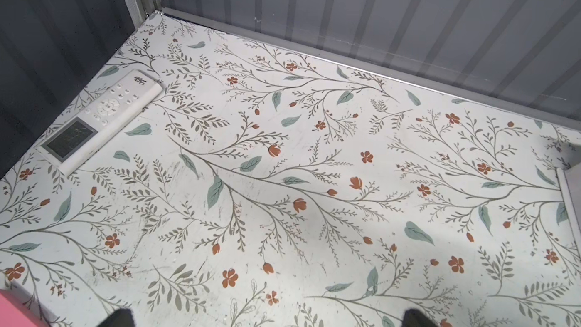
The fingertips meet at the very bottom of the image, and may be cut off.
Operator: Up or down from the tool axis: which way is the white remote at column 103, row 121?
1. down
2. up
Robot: 1. down
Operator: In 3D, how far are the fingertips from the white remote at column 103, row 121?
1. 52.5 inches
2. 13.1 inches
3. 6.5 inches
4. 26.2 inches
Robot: 2. 13.1 inches
